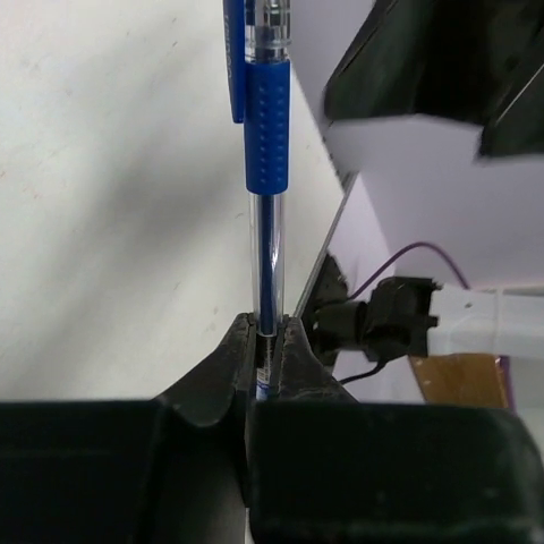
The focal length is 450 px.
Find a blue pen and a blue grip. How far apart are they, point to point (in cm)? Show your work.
Blue pen: at (256, 23), depth ≈ 8.2 cm
Blue grip: at (266, 79), depth ≈ 8.9 cm
Difference in the image plane ≈ 0.8 cm
Depth difference = 8.9 - 8.2 = 0.7 cm
Distance = √(difference in the image plane² + depth difference²) = √(0.8² + 0.7²) = 1.1 cm
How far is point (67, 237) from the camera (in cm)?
28.4
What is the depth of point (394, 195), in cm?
73.6
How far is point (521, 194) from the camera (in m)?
0.665
